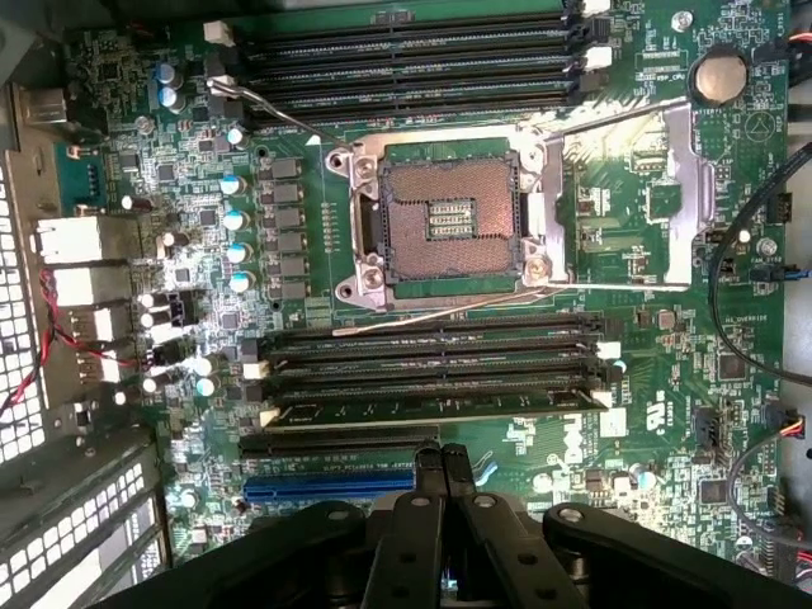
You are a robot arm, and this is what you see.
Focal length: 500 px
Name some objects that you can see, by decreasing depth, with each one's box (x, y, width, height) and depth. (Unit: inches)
- green computer motherboard: [57, 0, 732, 563]; 8.5 in
- red and black wire: [0, 269, 138, 146]; 7.8 in

